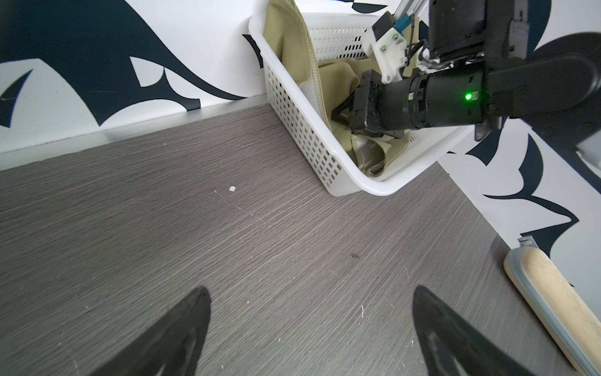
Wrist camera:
How far ahead of the fingertips, in the direction they point, is the white perforated basket at (336, 30)?
=> 37.8 cm
Tell me the sideways offset of the white perforated basket at (336, 30) relative to the end effector.
=> right 5.7 cm
How much further along its pointing direction must the tool tip go to reach the level of the cloth at (332, 89)?
=> 28.6 cm
Left or right of the claw is the cloth at (332, 89)?
=> right
